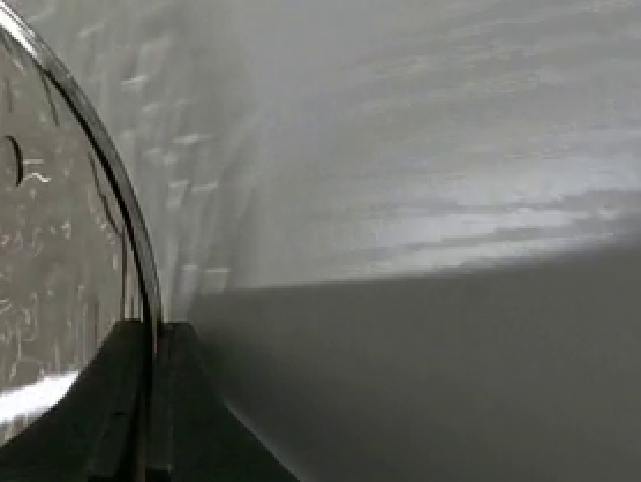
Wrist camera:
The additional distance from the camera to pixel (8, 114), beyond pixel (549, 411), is 0.05 metres.
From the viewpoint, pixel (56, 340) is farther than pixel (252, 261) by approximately 0.03 metres.
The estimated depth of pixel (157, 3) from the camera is 0.14 metres.
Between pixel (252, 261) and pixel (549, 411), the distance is 0.05 metres.
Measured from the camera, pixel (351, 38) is 0.12 metres away.
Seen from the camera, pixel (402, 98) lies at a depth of 0.11 metres.
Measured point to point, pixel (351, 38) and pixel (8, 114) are 0.07 metres apart.
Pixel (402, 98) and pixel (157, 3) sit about 0.05 metres from each other.
